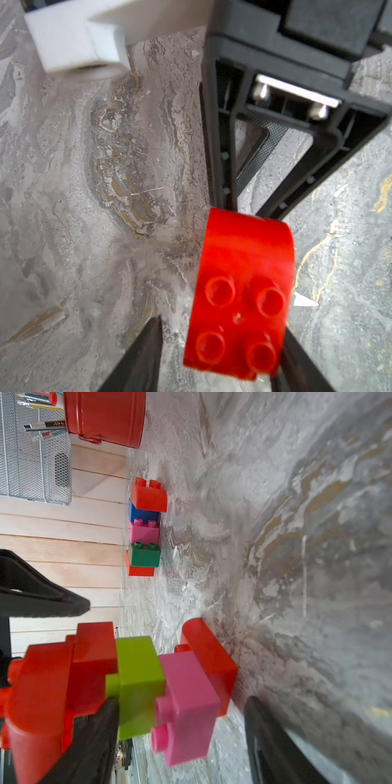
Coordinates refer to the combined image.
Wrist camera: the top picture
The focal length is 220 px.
side offset the rounded red brick at (x=240, y=291) (centimeters; use signs: + is right)	0.8
